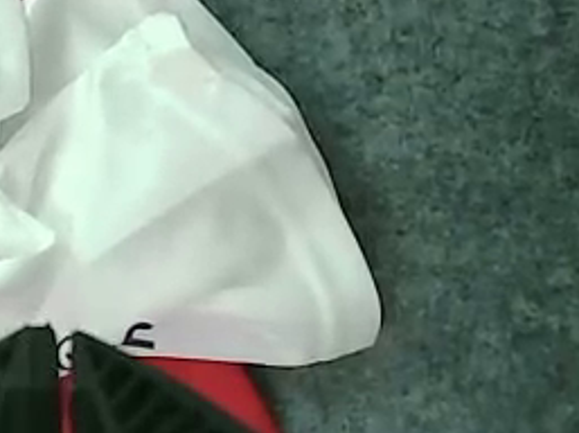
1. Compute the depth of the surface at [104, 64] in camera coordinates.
11 inches.
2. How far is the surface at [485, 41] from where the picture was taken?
13 inches.
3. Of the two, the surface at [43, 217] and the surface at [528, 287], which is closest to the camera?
The surface at [43, 217].
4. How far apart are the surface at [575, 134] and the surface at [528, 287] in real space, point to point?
2 inches.
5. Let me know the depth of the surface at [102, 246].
10 inches.
